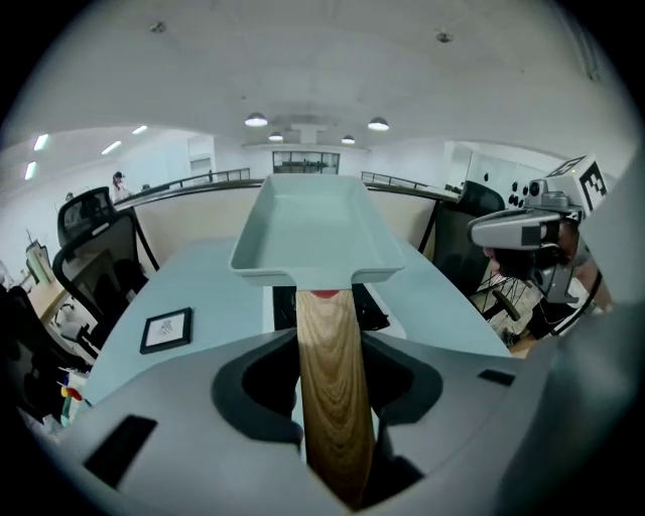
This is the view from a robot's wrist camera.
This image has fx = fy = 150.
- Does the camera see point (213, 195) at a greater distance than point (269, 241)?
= Yes
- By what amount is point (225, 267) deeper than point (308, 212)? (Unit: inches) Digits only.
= 12.5
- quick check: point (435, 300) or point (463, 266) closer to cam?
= point (435, 300)
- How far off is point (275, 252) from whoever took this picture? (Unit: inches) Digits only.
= 6.1
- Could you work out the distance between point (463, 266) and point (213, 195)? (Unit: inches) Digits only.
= 56.2
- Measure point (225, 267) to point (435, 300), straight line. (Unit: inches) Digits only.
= 30.0
